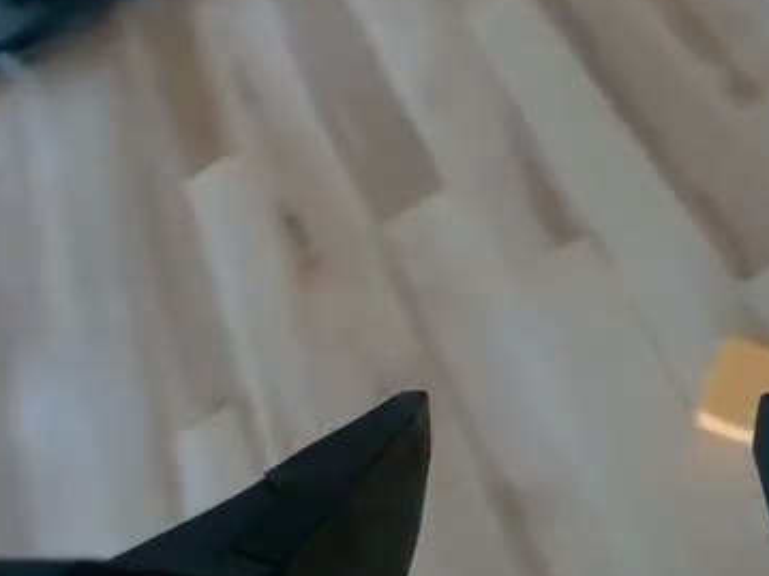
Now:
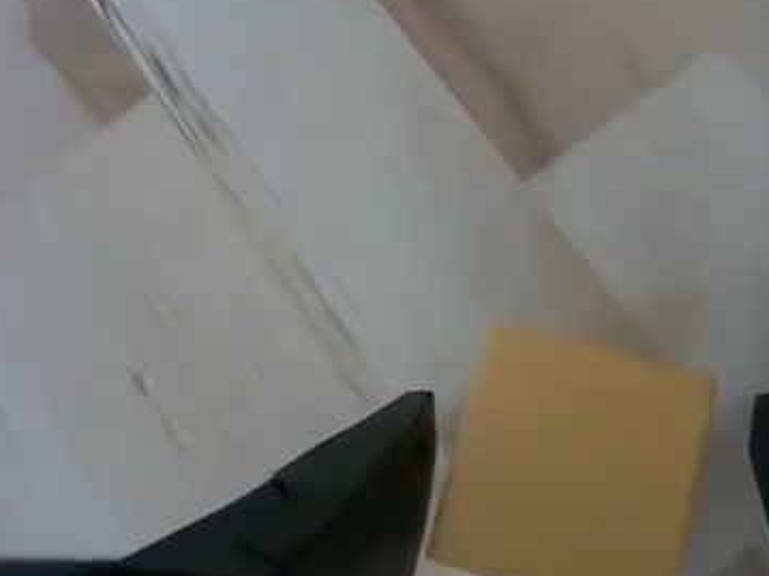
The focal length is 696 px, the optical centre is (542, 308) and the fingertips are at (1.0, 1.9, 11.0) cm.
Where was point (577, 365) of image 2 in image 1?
[756, 352]
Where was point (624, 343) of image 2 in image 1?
out of view
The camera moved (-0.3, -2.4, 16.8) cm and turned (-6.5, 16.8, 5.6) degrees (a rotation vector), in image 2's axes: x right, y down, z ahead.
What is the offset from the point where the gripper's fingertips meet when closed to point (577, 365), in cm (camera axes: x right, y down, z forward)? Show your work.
In image 1: (756, 352)
Lens distortion: small
Corrected for the turn = (756, 352) rotated by (6.5, -16.8, -5.6) degrees = (545, 262)
Disparity in y = 262 - 365 = -103 px
Pixels from centre = 262 - 308 = -46 px
Depth = (focal length × move down - pixels from centre × move ahead) / disparity = (696 × (-2.4) - (-46) × 16.8) / (-103) = (-1670.4 - (-772.8)) / (-103) = -897.6 / (-103) = 8.7 cm
Right of the camera = (x - centre x) × depth / focal length = (577 - 542) × 8.7 / 696 = 0.4 cm
Down from the camera = (y - centre y) × depth / focal length = (365 - 308) × 8.7 / 696 = 0.7 cm
Offset = (right, down, depth) - fingertips = (0.4, 0.7, 8.7) - (1.0, 1.9, 11.0) = (-0.6, -1.2, -2.3) cm
Would the fingertips close on that exact spot? no
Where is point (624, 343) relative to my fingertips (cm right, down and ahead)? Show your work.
In image 1: out of view, so can't triangulate
Depth by eye ≈ 11.5 cm
Right of the camera = (x - centre x) × depth / focal length = (624 - 542) × 11.5 / 696 = 1.4 cm
Down from the camera = (y - centre y) × depth / focal length = (343 - 308) × 11.5 / 696 = 0.6 cm
Offset = (right, down, depth) - fingertips = (1.4, 0.6, 11.5) - (1.0, 1.9, 11.0) = (0.4, -1.3, 0.5) cm
Would the fingertips close on that exact spot? maybe
